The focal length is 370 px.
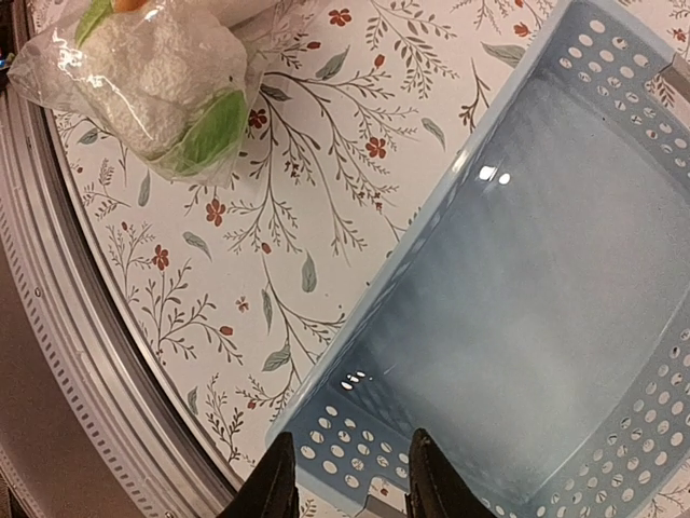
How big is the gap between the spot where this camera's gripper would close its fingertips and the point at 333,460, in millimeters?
107

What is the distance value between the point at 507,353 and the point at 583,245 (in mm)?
88

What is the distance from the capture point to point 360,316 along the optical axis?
0.154m

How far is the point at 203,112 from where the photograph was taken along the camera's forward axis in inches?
6.62

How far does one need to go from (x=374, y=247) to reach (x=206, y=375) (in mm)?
165

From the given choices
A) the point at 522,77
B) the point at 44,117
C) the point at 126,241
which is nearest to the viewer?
the point at 522,77

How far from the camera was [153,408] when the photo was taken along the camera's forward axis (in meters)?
0.284

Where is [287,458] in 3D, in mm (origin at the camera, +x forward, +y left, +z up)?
(80, 14, -49)

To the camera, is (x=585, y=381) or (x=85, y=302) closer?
(x=585, y=381)

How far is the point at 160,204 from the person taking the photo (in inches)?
10.37

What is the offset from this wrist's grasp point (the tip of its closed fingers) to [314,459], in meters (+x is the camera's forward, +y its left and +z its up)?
(0.082, 0.018, -0.054)

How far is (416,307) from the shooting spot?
0.759 ft

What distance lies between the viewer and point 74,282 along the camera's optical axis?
0.291 metres

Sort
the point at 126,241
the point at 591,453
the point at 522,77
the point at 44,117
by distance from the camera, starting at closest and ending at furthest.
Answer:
the point at 522,77, the point at 591,453, the point at 126,241, the point at 44,117

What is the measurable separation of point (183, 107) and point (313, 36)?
0.405ft

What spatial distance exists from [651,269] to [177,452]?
0.416 meters

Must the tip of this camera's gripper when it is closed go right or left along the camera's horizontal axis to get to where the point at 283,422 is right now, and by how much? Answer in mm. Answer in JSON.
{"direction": "left", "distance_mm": 32}

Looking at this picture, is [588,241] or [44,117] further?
[44,117]

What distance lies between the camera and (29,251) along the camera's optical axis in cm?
30.5

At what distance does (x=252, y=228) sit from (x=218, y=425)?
165 millimetres

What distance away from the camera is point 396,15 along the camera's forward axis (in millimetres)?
219

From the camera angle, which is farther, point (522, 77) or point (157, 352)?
point (157, 352)

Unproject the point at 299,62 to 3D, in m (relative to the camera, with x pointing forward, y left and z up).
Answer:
(0.234, 0.034, 0.138)

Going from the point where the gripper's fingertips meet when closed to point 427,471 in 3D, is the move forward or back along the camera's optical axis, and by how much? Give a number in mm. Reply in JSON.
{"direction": "back", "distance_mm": 23}

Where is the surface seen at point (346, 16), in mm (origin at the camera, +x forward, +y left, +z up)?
(225, 0, 172)

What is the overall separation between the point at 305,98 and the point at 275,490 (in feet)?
0.760

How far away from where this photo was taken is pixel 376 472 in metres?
0.191
